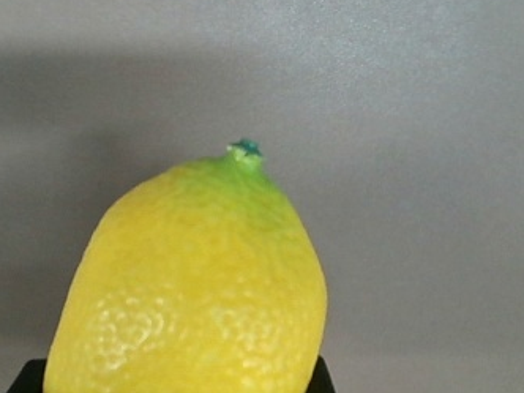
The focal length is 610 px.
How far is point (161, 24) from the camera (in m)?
0.229
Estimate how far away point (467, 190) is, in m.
0.241
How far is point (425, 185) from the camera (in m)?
0.241
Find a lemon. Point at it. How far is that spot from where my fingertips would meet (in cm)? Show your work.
Where the fingertips would meet: pixel (174, 381), depth ≈ 16.4 cm
Lemon: pixel (182, 360), depth ≈ 12.0 cm
Forward = object depth - fingertip depth = 12.0 - 16.4 = -4.4 cm
Right of the fingertips ≈ 0.4 cm
Down from the fingertips ≈ -2.0 cm
Total distance = √(forward² + right² + down²) = √((-4.4)² + 0.4² + (-2.0)²) = 4.8 cm
